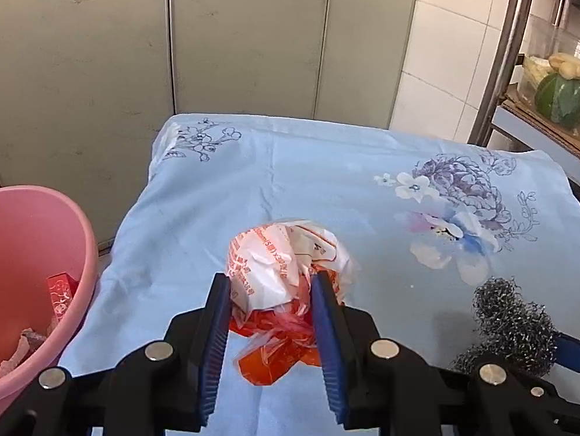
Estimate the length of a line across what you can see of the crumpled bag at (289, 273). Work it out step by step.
True size: about 5.4 cm
Edge pixels: (285, 221), (297, 363)
Size in the image = sqrt((297 - 285)^2 + (363 - 221)^2) = 143 px
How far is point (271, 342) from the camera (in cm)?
12.3
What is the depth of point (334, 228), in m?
0.30
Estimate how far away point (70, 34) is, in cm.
50.4
